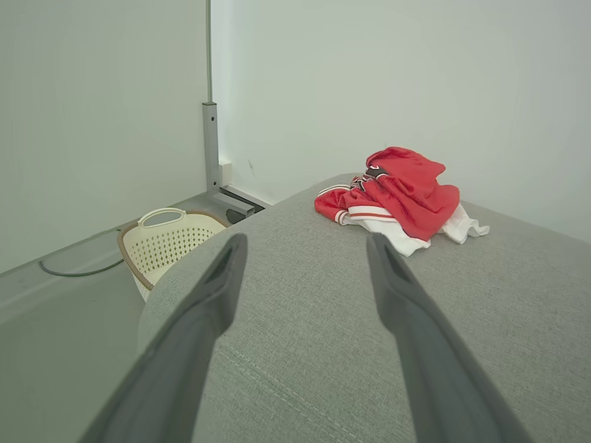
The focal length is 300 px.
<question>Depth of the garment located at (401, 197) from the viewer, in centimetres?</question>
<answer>It's about 37.5 centimetres away.</answer>
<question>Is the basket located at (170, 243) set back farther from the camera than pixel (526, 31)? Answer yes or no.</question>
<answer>yes</answer>
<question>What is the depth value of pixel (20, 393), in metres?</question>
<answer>Pixel (20, 393) sits about 0.497 metres away.</answer>
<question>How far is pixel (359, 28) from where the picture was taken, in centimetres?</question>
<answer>The camera is 71.2 centimetres from pixel (359, 28).</answer>
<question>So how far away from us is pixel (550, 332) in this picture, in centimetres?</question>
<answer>Depth: 25.6 centimetres.</answer>
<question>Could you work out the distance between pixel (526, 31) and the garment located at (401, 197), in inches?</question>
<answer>Straight line: 18.8 inches.</answer>
